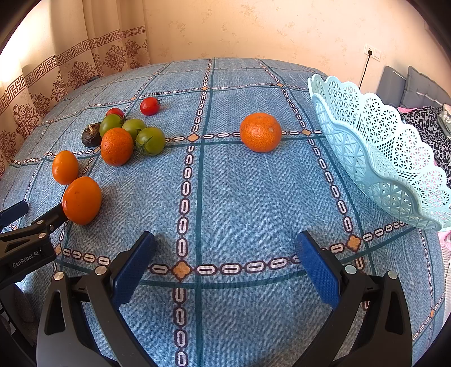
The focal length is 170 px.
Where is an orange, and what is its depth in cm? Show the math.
Pixel: (260, 131)
Edge pixels: (239, 132), (281, 132)
Span in the image = 281 - 239 = 42 px
Physical span: about 3.7 cm
Distance = focal length * physical span / span in the image = 170 * 3.7 / 42 = 15.0 cm
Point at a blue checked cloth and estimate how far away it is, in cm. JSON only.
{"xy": [226, 293], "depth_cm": 9.0}
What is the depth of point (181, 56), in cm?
85.3
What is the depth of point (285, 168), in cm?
14.6
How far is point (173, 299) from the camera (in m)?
0.086
